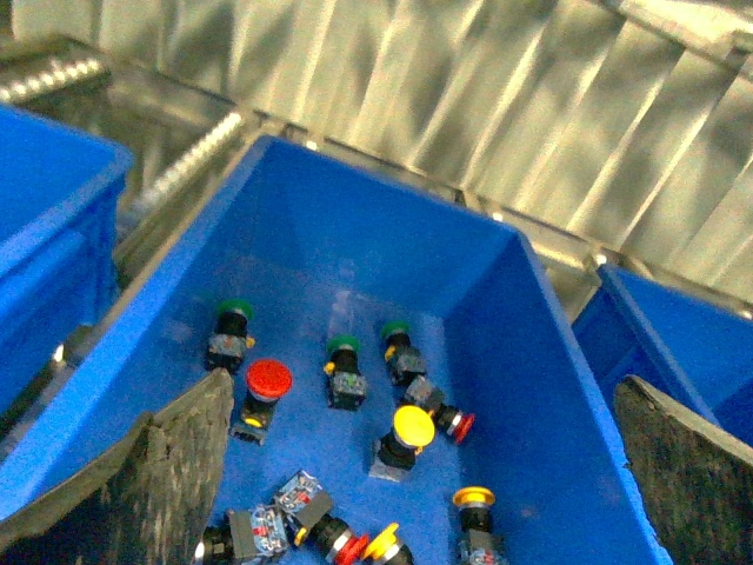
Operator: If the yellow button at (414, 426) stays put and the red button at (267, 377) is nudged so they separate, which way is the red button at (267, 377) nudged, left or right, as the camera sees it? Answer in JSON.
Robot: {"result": "left"}
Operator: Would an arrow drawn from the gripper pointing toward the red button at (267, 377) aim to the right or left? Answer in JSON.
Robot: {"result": "left"}
